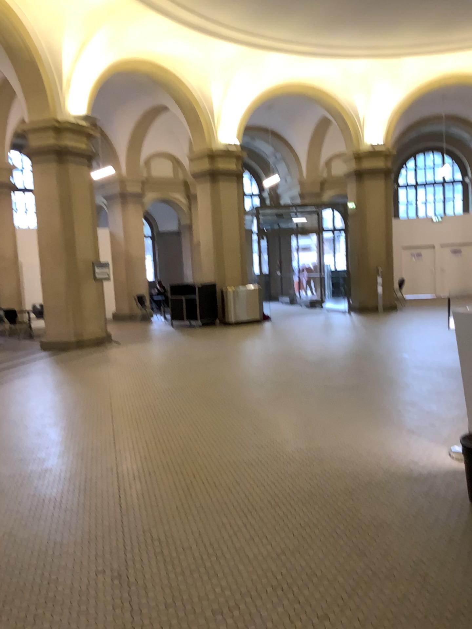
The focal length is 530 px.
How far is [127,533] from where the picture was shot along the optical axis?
10.2ft

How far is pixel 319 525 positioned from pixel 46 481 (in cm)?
211

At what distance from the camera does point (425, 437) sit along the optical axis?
4461mm

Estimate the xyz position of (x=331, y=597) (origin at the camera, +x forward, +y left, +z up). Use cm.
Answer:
(244, -44, -132)

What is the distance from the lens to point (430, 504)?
10.8 feet

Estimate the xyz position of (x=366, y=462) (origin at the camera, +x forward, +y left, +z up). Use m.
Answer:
(4.00, -0.98, -1.14)

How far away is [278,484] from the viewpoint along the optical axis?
3.68 meters

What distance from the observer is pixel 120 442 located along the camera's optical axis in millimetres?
4703

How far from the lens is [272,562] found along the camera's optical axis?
2727 millimetres

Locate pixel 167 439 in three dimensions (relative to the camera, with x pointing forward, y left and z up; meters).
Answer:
(4.71, 0.63, -1.14)

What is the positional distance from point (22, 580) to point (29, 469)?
160 centimetres

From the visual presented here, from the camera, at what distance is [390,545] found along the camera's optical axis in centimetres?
282

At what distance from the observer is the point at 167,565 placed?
2.75 meters

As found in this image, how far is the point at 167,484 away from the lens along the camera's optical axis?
12.4 feet

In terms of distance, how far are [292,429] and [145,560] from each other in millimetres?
2230
